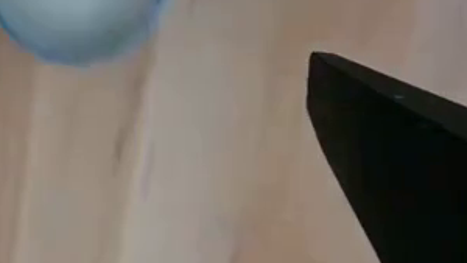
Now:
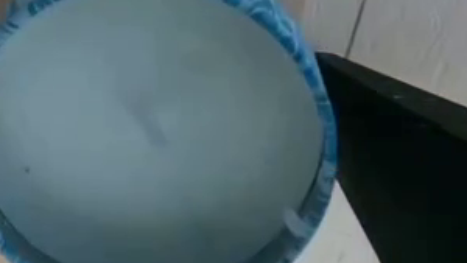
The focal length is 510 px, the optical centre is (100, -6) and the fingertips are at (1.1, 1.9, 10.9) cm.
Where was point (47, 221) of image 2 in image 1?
[28, 19]
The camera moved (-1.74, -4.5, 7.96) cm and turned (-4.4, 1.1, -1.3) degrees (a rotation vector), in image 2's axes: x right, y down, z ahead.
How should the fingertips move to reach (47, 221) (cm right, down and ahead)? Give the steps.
Match in image 1: (28, 19)
Lens distortion: small
Without the rotation = (28, 19) rotated by (4.4, -1.1, 1.3) degrees = (18, -22)
Shift in y = -22 - 221 = -243 px
Pixels from centre = -22 - (-6) = -16 px
Depth = (focal length * move down - pixels from centre * move ahead) / shift = (510 * (-4.5) - (-16) * 7.96) / (-243) = (-2295 - (-127.36)) / (-243) = -2167.64 / (-243) = 8.9 cm
Right of the camera = (x - centre x) * depth / focal length = (47 - 100) * 8.9 / 510 = -0.9 cm
Down from the camera = (y - centre y) * depth / focal length = (221 - (-6)) * 8.9 / 510 = 4.0 cm
Offset = (right, down, depth) - fingertips = (-0.9, 4.0, 8.9) - (1.1, 1.9, 10.9) = (-2.0, 2.1, -2.0) cm
Between the fingers? maybe
